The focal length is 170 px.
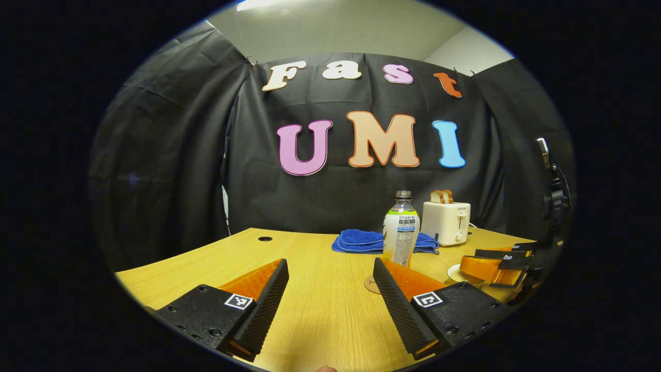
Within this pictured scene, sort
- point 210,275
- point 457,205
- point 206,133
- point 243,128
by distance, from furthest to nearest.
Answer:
point 243,128
point 206,133
point 457,205
point 210,275

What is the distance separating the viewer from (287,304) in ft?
0.61

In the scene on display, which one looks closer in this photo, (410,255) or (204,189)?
(410,255)

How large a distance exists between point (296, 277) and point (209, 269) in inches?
7.55

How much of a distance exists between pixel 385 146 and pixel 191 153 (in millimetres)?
829

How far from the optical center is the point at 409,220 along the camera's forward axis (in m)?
0.22

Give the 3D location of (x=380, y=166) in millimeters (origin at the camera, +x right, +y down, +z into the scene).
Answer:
(220, -113, 688)

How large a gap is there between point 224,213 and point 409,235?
2.387 feet

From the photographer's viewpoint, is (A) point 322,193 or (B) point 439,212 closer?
(B) point 439,212

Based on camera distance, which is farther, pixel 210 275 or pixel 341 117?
pixel 341 117

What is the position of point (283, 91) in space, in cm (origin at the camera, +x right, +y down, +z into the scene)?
(-26.0, -61.4, 73.8)

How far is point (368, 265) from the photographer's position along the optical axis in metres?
0.34

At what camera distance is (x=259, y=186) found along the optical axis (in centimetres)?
69.5

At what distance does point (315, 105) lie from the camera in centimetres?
71.9

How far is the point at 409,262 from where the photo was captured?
232mm

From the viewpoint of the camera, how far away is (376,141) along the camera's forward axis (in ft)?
2.26

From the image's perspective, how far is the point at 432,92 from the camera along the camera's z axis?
679mm

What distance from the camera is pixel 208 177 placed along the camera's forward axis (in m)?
0.55

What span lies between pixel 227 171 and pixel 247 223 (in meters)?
0.29

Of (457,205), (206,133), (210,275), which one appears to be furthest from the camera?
(206,133)

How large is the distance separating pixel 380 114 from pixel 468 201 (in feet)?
2.26

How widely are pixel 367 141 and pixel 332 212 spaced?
1.261 feet

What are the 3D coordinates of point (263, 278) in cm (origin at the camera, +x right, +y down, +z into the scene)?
(-5.1, 7.6, 10.0)
